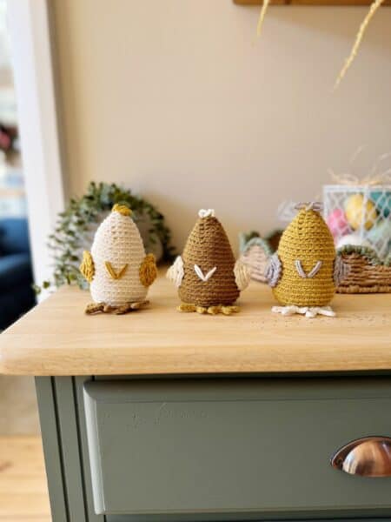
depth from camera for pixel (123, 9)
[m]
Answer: about 0.807 m
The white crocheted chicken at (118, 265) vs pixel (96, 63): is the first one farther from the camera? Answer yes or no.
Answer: no
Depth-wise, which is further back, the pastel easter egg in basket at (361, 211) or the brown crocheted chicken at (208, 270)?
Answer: the pastel easter egg in basket
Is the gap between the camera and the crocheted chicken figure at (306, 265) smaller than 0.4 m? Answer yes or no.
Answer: no
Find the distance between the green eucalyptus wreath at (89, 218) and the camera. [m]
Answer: about 0.769 m
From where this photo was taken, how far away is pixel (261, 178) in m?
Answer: about 0.860 m
